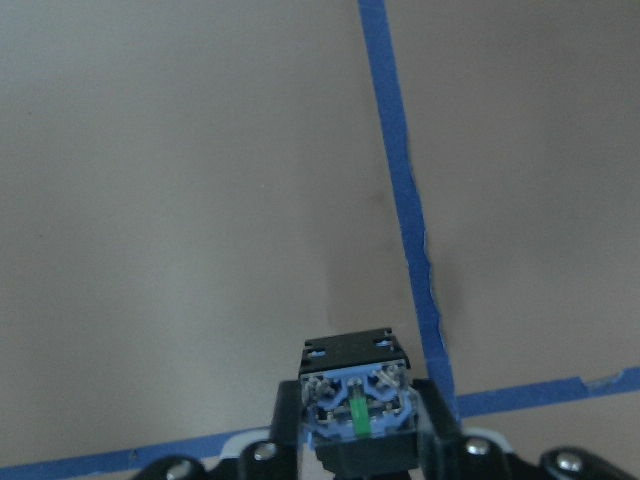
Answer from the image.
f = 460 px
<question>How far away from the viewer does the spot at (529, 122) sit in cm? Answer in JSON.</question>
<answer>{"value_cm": 18.0}</answer>
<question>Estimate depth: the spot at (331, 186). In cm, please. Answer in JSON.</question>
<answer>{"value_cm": 19.0}</answer>
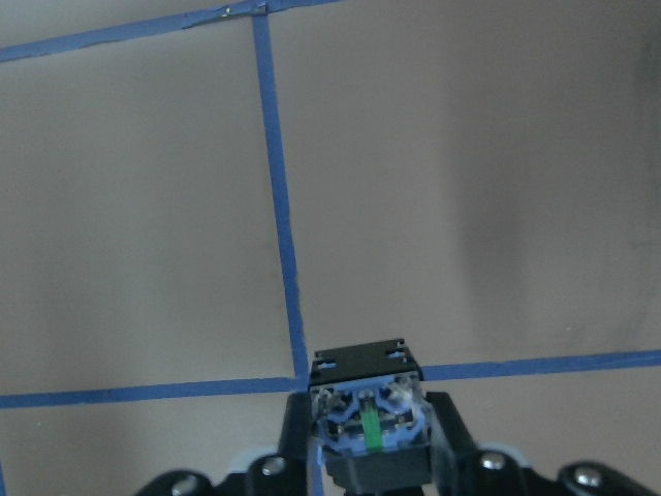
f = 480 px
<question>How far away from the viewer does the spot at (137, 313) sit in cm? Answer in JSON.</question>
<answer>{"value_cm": 32.7}</answer>
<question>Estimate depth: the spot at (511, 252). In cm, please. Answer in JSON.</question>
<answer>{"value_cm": 29.0}</answer>
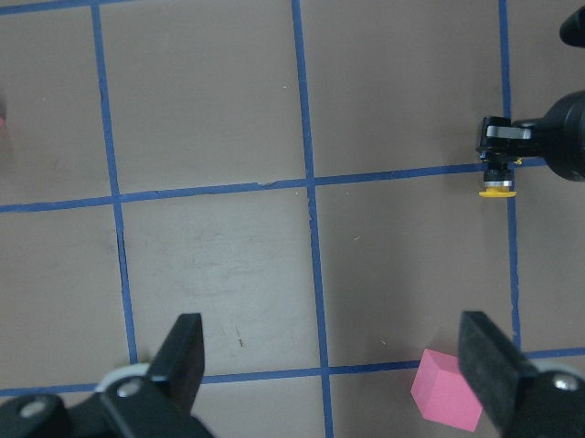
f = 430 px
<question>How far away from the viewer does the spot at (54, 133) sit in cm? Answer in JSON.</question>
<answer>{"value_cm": 51.2}</answer>
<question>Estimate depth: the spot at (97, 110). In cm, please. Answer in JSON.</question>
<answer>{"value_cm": 50.9}</answer>
